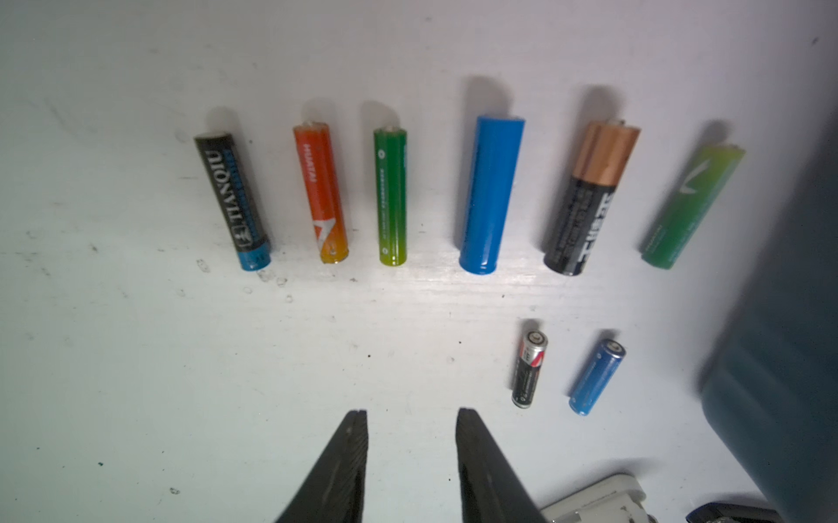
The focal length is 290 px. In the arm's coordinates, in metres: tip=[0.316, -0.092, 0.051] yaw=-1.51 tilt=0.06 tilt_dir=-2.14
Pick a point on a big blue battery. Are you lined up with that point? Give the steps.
Big blue battery: pixel (491, 195)
Going straight down, the gripper lands at: (411, 328)
Offset right in the image ≈ 0.026 m
Offset up in the image ≈ 0.062 m
Image right, in the arm's axes = (cos(yaw), sin(yaw)) = (cos(-1.51), sin(-1.51)) = (0.061, -0.998)
Image up, in the arm's axes = (-sin(yaw), cos(yaw)) = (0.998, 0.061)
Move = offset right · image right + offset up · image up = 0.026 · (0.061, -0.998) + 0.062 · (0.998, 0.061) = (0.063, -0.022) m
Target = tip + move = (0.316, -0.092) + (0.063, -0.022) = (0.379, -0.114) m
Length of the move = √(0.063² + (-0.022)²) = 0.067 m
Lined up (within 0.02 m)? 0.067 ≥ 0.02, so no
